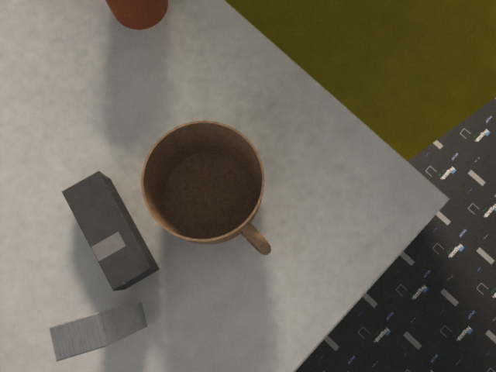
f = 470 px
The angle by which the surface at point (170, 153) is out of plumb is 2°.
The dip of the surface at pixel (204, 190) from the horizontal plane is 0°.
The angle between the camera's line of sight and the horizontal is 79°.
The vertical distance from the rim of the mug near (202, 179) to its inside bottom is 78 mm.
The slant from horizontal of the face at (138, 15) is 88°.
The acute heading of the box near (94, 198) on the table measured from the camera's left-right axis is 60°.
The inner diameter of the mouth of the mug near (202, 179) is 96 mm.
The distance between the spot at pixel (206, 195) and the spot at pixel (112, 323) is 159 mm.
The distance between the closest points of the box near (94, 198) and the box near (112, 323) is 15 mm.
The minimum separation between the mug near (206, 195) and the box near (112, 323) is 69 mm.
